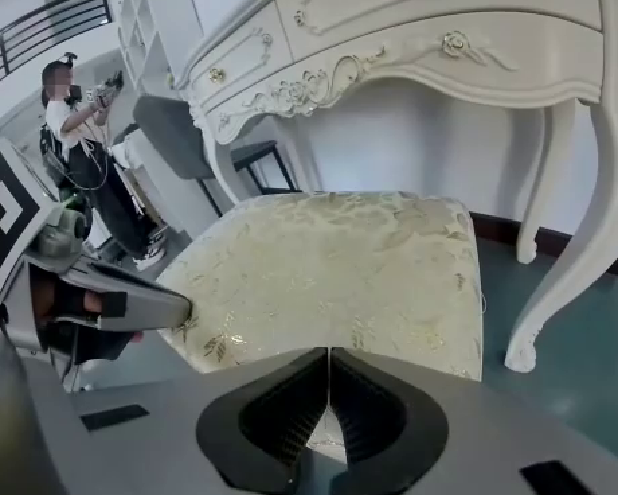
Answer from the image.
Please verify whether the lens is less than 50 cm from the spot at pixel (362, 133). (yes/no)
No
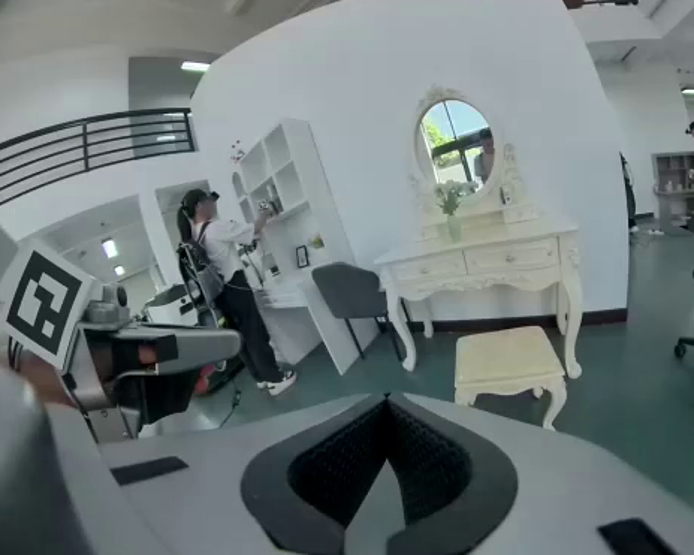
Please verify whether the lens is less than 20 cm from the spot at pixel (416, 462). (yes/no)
Yes
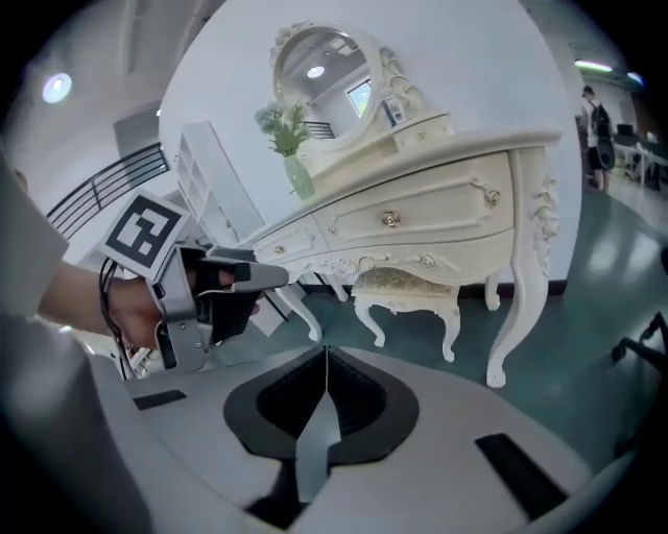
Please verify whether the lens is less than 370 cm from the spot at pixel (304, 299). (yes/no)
Yes
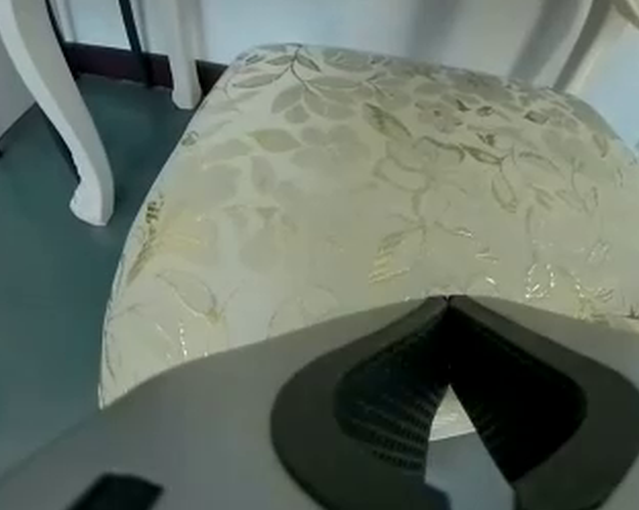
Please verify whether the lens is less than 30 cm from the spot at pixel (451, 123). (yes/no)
Yes
